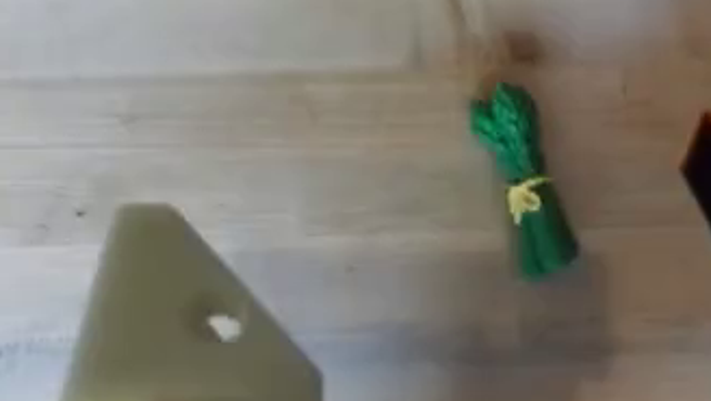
Input: Give the depth of the dark-green vegetable @ (523, 183) relative to the camera. Measure in centimetres. Answer in JSON.
Output: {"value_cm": 41.3}
Input: What distance separates the spot at pixel (347, 61) from the camera? Measure in centimetres. Answer in JSON.
Output: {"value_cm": 44.4}
Input: Give me the range from the camera to the spot at pixel (371, 350). Measure in centimetres. Answer in JSON.
Output: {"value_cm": 41.1}
Input: Range to the spot at pixel (154, 40)? Measure in centimetres. Answer in JSON.
Output: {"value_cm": 43.9}
Input: What is the depth value of the spot at pixel (68, 200)? Measure in centimetres. Answer in JSON.
Output: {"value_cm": 41.5}
